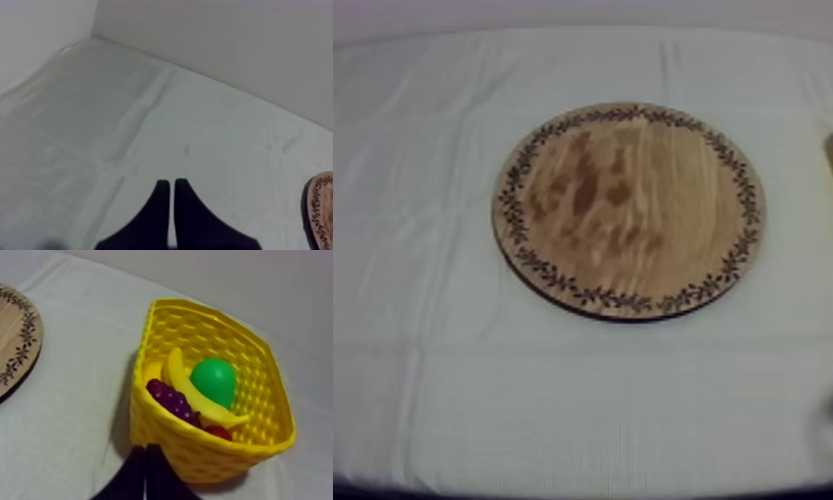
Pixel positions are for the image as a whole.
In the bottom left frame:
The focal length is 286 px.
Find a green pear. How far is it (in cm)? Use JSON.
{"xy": [215, 380], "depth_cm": 36.5}
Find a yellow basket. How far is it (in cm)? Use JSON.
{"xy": [210, 456], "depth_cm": 23.8}
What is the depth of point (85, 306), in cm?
46.2
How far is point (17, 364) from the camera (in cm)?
31.6
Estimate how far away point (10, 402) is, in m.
0.29
